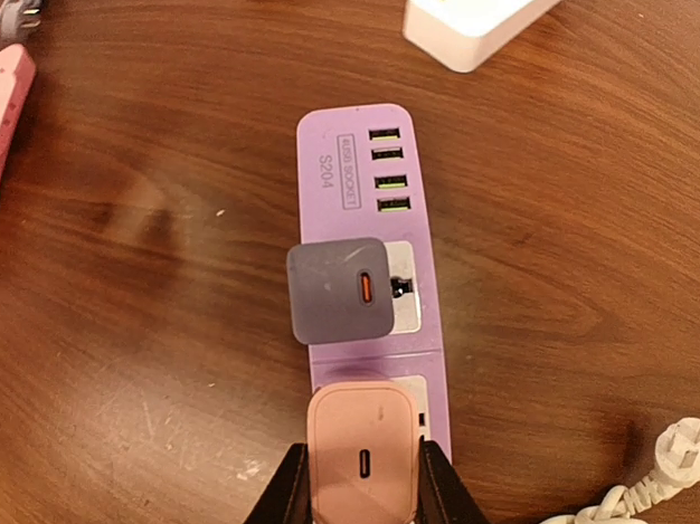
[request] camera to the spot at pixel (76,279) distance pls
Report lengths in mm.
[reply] Its depth is about 176mm.
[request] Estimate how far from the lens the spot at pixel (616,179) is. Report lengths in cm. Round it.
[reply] Estimated at 17cm.
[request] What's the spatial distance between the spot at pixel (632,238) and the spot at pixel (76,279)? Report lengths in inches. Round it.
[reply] Around 12in, point to point.
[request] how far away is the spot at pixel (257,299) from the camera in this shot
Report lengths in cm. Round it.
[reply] 17cm from the camera.
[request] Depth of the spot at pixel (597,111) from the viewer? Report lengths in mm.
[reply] Somewhere near 180mm.
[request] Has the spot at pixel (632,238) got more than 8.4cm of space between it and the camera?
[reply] yes
